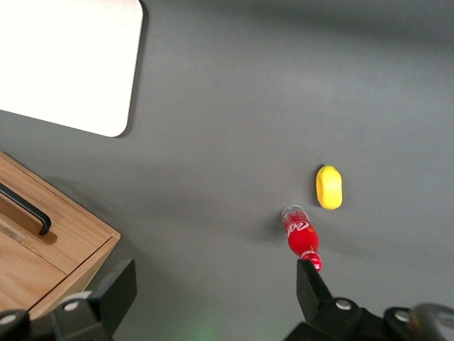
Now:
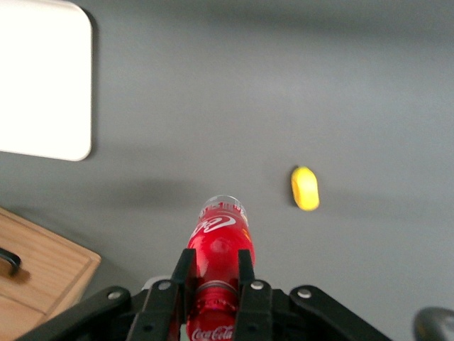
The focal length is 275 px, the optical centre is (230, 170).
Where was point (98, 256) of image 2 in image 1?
[118, 234]
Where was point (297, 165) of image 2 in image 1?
[323, 164]
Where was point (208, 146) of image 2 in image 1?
[237, 136]
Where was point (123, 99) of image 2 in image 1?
[162, 83]
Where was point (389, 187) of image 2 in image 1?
[416, 196]
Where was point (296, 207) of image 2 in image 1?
[318, 204]
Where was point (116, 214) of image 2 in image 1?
[141, 194]
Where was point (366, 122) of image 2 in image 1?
[397, 127]
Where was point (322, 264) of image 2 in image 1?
[339, 270]
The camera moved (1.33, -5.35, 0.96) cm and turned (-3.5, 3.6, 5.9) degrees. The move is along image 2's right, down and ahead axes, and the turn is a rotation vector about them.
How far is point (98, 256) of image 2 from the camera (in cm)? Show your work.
Match in image 1: (118, 234)
Lens distortion: small
Corrected for the turn = (118, 234) rotated by (3.5, -3.6, -5.9) degrees = (106, 230)
Disparity in y = 230 − 256 = -26 px
Pixels from centre = 230 − 170 = 60 px
Depth = (focal length × move down − pixels from centre × move ahead) ÷ disparity = (275 × (-5.35) − 60 × 0.96) ÷ (-26) = (-1471.25 − 57.6) ÷ (-26) = -1528.85 ÷ (-26) = 58.8 cm
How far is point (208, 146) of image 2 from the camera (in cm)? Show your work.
Match in image 1: (237, 136)
Lens distortion: small
Corrected for the turn = (237, 136) rotated by (3.5, -3.6, -5.9) degrees = (215, 119)
Disparity in y = 119 − 146 = -27 px
Pixels from centre = 119 − 170 = -51 px
Depth = (focal length × move down − pixels from centre × move ahead) ÷ disparity = (275 × (-5.35) − (-51) × 0.96) ÷ (-27) = (-1471.25 − (-48.96)) ÷ (-27) = -1422.29 ÷ (-27) = 52.7 cm
